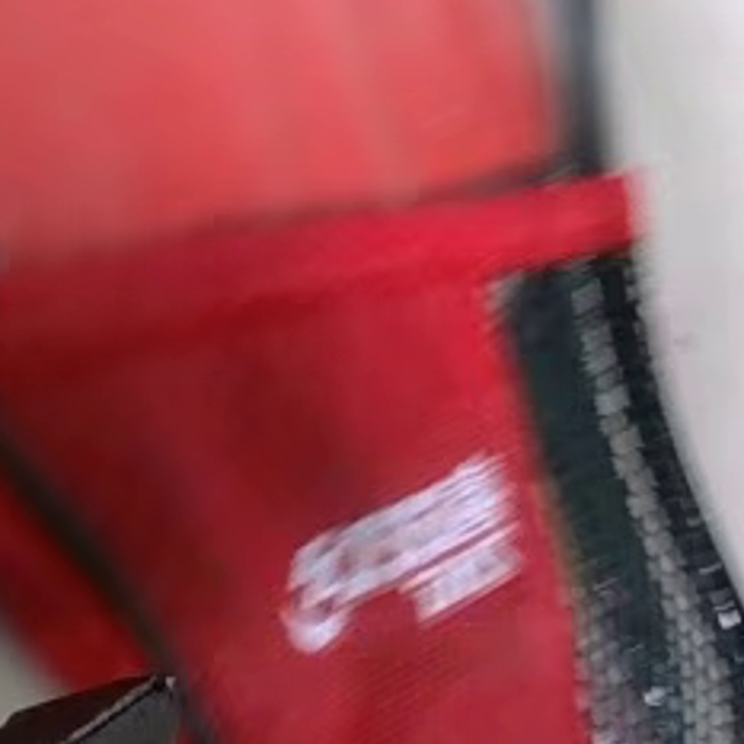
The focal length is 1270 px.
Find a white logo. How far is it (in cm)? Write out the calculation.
Position in the image: (442, 544)
Edge pixels: (377, 513), (431, 622)
Apparent span = √((431 - 377)² + (622 - 513)²) = 122 px
Real span ≈ 1.5 cm
Distance = focal length × real span / apparent span = 1270 × 1.5 / 122 = 15.6 cm
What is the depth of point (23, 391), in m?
0.12
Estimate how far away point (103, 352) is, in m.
0.13
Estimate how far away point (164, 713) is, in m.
0.10
